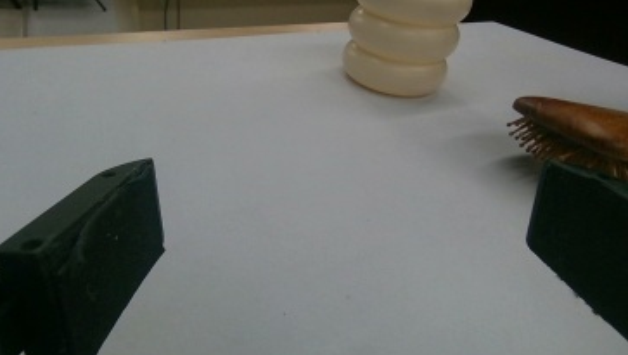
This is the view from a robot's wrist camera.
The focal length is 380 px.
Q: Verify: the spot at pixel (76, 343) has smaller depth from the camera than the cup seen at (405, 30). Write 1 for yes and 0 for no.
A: 1
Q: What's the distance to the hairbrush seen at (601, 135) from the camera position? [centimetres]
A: 23.1 cm
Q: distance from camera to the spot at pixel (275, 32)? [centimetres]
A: 52.9 cm
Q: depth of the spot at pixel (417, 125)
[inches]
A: 12.4 in
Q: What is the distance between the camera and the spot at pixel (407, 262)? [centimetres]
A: 19.1 cm
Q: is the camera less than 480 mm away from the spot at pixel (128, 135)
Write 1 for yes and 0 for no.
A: 1
